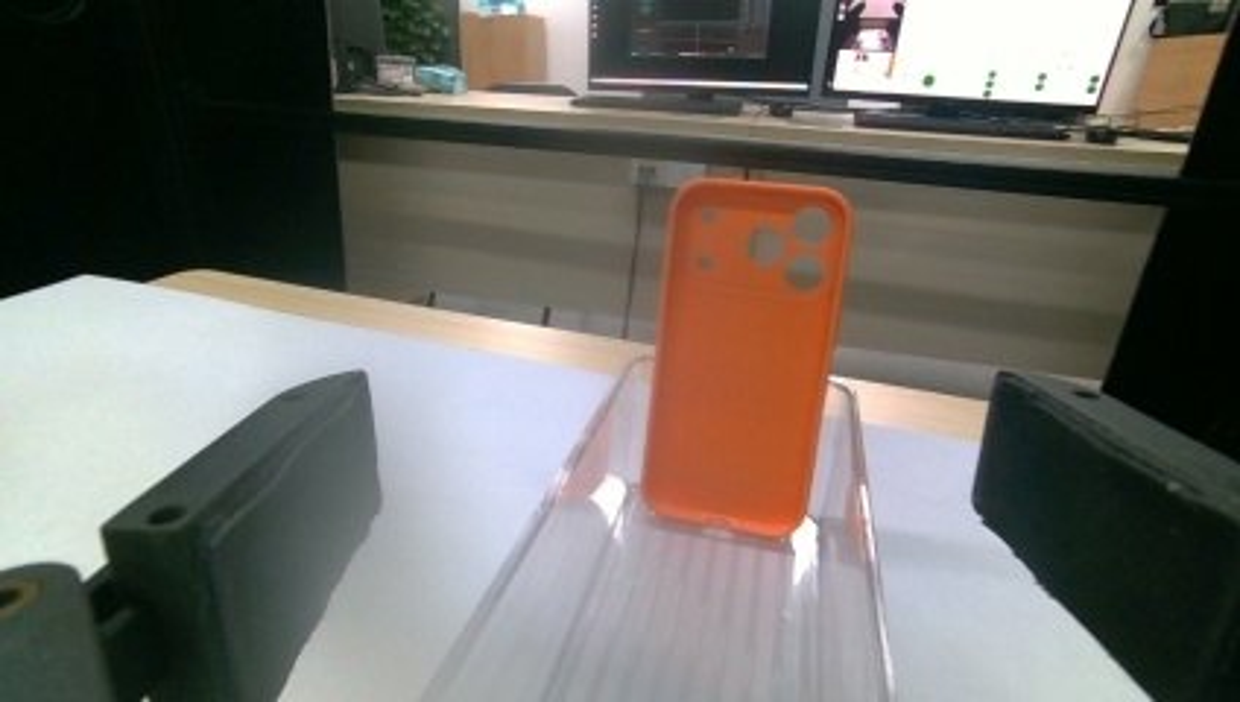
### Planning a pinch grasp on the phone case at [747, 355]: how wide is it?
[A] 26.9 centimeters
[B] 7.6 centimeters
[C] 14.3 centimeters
[B]

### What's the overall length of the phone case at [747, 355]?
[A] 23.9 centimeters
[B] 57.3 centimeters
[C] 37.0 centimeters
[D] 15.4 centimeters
[D]

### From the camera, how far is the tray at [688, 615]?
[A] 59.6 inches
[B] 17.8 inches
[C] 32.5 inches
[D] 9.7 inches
[D]

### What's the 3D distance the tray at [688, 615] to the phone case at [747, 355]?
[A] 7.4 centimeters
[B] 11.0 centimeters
[B]

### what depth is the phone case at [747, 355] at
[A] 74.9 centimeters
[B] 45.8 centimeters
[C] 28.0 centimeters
[C]

